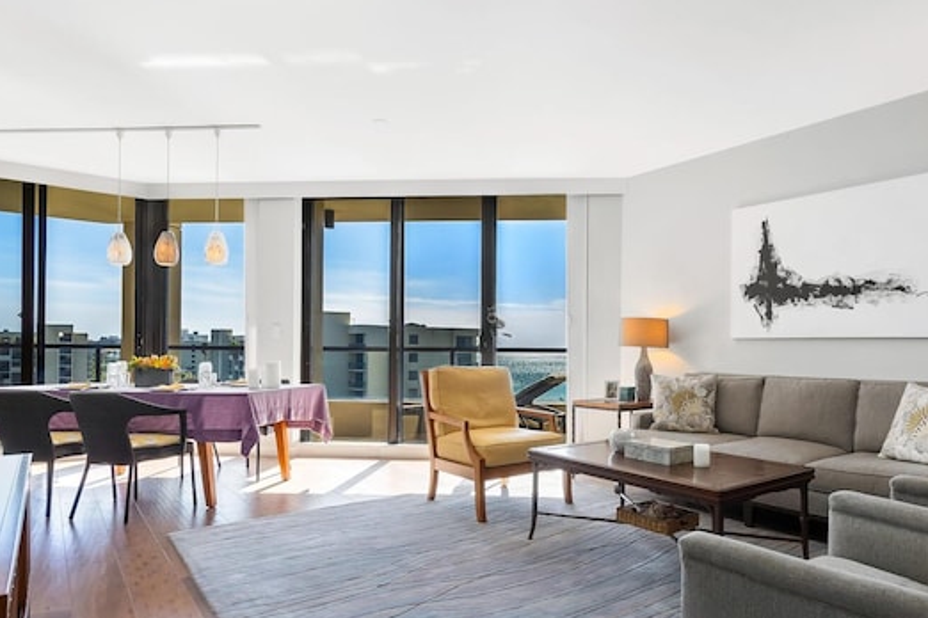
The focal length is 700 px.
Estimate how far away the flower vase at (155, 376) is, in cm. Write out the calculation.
Opposite edges: (132, 377), (173, 377)
Physical size ≈ 27.9 cm
Size in the image = 173 - 132 = 41 px
Distance from the camera = focal length * physical size / size in the image = 700 * 27.9 / 41 = 476.3 cm
